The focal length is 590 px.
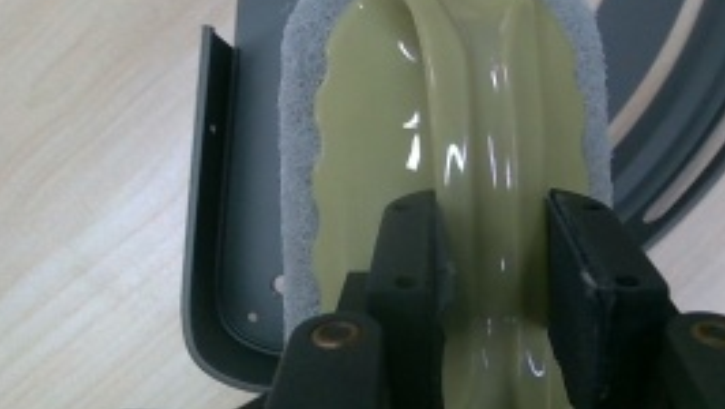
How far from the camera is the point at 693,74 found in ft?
0.766

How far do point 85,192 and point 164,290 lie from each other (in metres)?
0.049

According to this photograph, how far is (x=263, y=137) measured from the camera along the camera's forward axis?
24.3cm

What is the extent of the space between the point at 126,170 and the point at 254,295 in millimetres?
71

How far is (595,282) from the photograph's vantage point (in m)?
0.075

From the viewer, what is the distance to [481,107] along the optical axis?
4.10 inches

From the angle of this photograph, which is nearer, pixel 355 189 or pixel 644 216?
pixel 355 189

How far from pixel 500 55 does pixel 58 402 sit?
0.767ft

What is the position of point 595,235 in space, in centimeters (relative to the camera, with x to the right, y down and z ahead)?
(3.5, 0.5, 8.5)

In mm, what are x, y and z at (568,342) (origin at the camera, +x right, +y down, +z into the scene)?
(31, 21, 87)

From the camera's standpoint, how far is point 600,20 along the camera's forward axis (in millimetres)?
234

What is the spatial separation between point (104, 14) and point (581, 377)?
9.03 inches

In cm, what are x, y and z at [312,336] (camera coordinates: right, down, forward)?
(-0.6, 1.6, 7.3)

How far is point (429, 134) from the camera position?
4.50 inches

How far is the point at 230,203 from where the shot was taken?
9.64 inches

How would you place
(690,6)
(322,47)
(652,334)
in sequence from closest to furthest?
(652,334), (322,47), (690,6)

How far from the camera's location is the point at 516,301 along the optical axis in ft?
0.341

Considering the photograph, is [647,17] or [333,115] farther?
[647,17]

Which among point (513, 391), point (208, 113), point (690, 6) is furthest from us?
point (690, 6)

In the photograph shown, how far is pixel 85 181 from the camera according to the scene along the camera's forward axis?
24.7 centimetres

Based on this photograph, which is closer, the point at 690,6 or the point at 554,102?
the point at 554,102

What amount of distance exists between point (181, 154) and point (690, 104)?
0.211 meters

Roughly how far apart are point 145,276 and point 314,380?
0.662 ft
